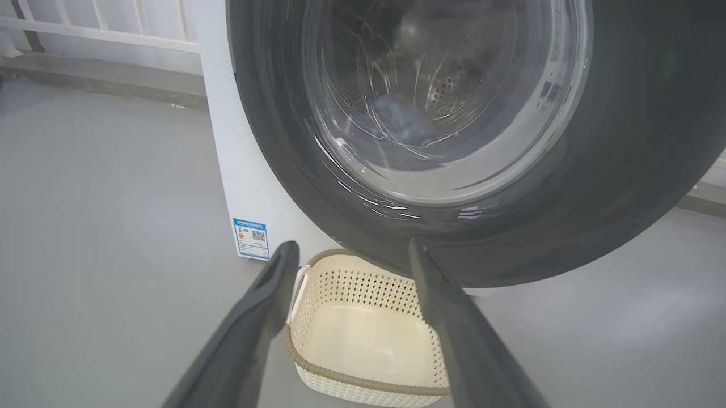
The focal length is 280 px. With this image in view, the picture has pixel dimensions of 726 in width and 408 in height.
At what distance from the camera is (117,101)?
1.02 m

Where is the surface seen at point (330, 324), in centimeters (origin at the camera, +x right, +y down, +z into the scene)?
(-6.2, 24.6, 53.2)

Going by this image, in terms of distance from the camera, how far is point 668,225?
1.02 metres

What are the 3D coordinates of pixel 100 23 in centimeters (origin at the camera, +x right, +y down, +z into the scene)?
(-97.5, -65.0, 96.0)

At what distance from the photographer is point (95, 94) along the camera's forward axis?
3.416 ft

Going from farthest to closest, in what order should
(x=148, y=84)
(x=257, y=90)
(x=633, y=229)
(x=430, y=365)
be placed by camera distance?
(x=148, y=84) → (x=430, y=365) → (x=257, y=90) → (x=633, y=229)

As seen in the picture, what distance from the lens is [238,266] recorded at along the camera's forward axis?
60.3 cm

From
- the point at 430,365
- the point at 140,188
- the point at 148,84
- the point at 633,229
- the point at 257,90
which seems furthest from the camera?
the point at 148,84

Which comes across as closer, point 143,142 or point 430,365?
point 430,365

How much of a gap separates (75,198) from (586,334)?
49.61 inches

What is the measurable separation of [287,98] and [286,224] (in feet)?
0.81

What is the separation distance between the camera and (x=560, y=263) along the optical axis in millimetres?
276

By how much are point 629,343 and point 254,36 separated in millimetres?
918

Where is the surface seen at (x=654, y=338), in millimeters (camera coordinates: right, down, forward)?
(675, 325, 598)

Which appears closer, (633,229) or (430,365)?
(633,229)

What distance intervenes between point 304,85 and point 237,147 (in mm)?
156

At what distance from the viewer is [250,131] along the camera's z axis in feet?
1.37

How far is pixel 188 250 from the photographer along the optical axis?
61.2 centimetres

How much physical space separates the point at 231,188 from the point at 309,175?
0.17m

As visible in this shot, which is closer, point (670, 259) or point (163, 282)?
point (163, 282)

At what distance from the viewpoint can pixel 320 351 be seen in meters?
0.49

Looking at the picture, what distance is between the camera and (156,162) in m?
0.80

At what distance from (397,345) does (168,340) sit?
15.88 inches
